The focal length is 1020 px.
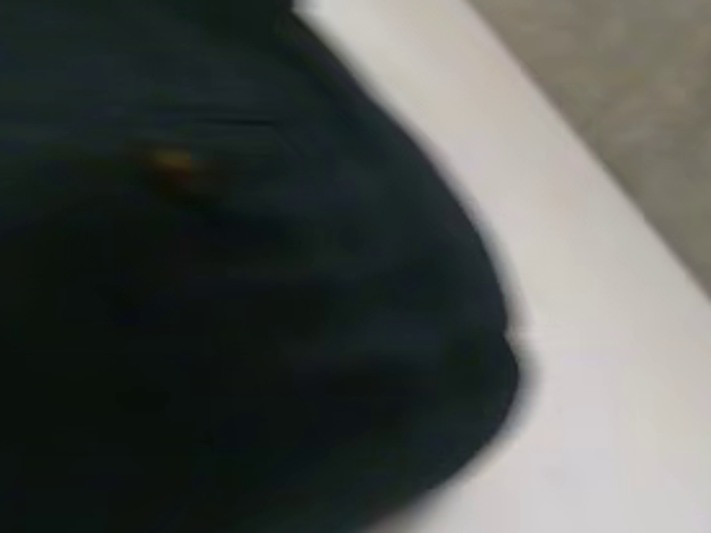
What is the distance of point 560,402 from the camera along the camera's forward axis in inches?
16.07

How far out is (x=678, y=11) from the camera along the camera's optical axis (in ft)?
2.24

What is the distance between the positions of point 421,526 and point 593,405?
157 mm

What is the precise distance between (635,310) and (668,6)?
0.817 ft

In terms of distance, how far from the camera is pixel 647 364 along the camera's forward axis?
0.51 m

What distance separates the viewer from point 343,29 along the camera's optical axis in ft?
1.73

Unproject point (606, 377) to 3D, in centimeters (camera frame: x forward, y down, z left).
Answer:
(45.7, 5.0, -11.3)

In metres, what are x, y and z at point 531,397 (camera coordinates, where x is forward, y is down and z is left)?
(0.394, 0.051, -0.068)

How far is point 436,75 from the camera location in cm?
58.2

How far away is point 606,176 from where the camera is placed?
703 mm

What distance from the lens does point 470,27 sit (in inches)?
28.44

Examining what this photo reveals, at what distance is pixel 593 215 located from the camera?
616 mm

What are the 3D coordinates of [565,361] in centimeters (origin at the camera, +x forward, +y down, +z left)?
(43.7, 4.1, -9.0)

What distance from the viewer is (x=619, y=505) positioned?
0.38 m

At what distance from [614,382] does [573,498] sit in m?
0.11
